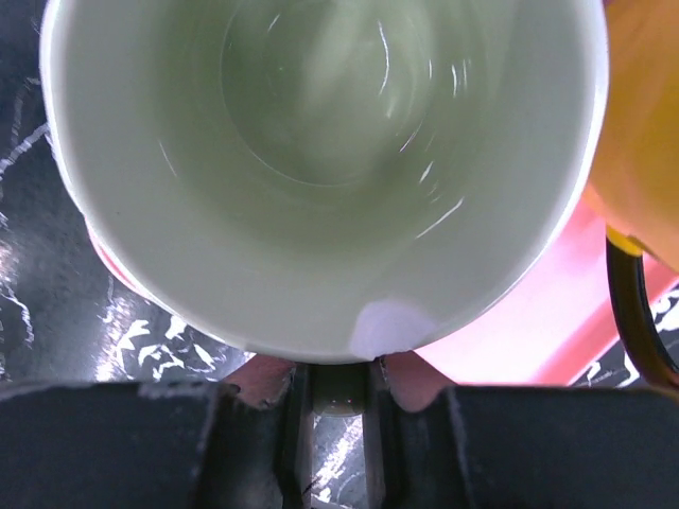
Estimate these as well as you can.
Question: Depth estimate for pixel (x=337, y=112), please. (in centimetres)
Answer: Around 13.8 centimetres.

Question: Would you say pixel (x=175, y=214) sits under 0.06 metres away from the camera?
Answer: No.

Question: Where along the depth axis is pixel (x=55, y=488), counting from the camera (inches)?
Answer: Around 1.2 inches.

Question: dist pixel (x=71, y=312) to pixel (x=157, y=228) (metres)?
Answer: Around 0.148 metres.

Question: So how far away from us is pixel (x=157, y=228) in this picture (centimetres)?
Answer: Around 8.0 centimetres.

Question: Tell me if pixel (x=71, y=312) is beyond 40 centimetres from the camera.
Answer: No.

